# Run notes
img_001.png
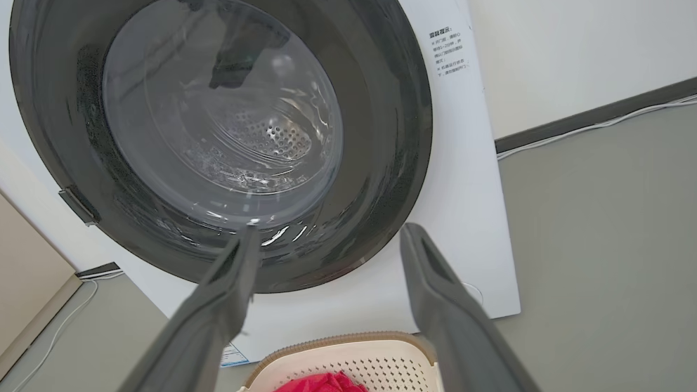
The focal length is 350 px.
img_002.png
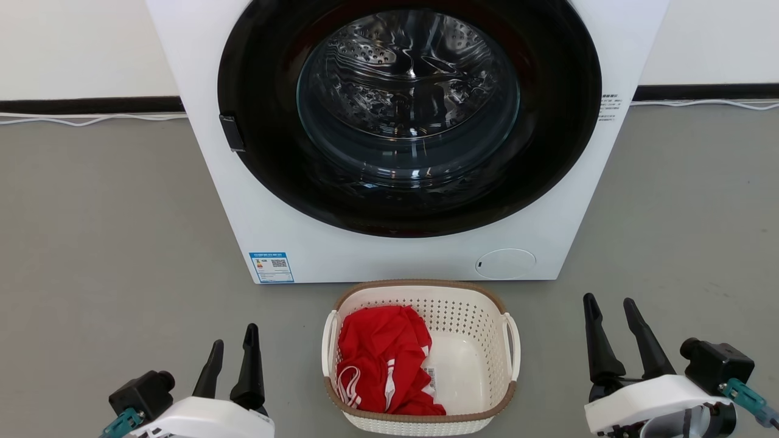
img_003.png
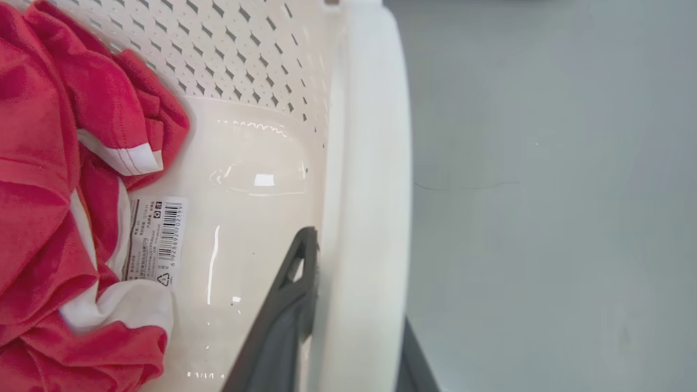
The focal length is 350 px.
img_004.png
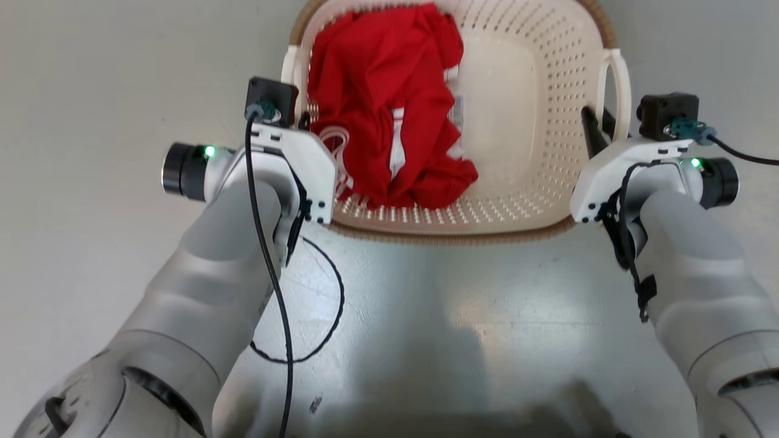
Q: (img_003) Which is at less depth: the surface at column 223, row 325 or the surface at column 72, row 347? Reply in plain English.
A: The nearer one is the surface at column 72, row 347.
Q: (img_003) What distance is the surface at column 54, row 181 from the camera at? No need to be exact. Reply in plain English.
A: Looks like 13 centimetres.
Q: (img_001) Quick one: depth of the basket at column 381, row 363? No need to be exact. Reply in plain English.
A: About 51 centimetres from the camera.
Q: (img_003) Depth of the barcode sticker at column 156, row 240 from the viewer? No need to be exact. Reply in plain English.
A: Roughly 19 centimetres from the viewpoint.
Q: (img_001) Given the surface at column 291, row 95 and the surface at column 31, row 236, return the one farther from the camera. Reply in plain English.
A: That's the surface at column 31, row 236.
